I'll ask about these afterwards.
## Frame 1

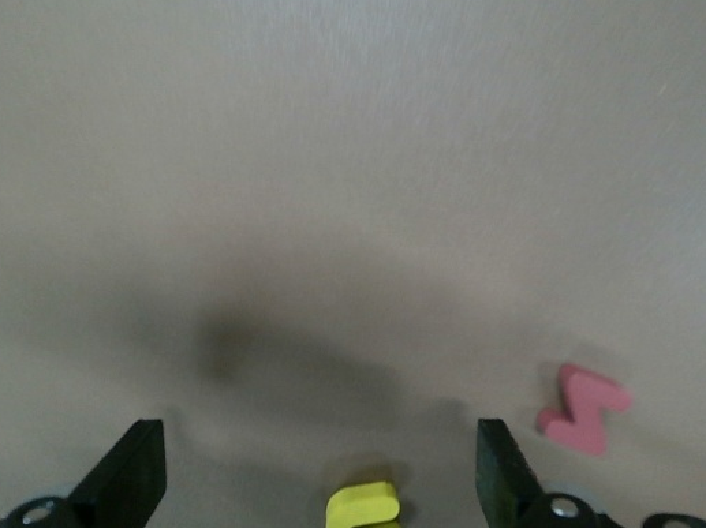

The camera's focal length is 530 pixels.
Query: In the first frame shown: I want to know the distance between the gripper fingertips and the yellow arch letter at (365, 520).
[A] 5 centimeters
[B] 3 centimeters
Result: [B]
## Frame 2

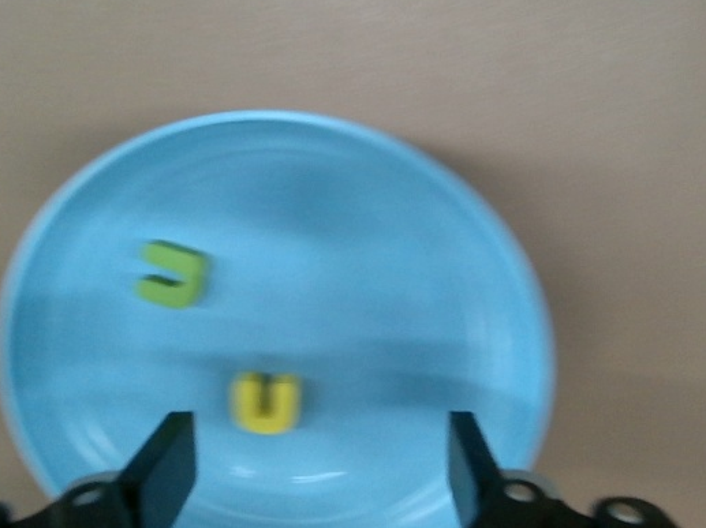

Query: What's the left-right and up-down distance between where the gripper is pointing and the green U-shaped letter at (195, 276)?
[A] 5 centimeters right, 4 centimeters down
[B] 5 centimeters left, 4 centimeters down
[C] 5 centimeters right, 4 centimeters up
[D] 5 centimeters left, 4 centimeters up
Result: [D]
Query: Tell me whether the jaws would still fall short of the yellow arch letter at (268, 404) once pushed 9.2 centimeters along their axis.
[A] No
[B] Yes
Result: [A]
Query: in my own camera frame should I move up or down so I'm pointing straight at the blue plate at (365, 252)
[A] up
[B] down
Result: [A]
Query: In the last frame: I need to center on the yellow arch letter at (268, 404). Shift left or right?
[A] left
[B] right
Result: [A]
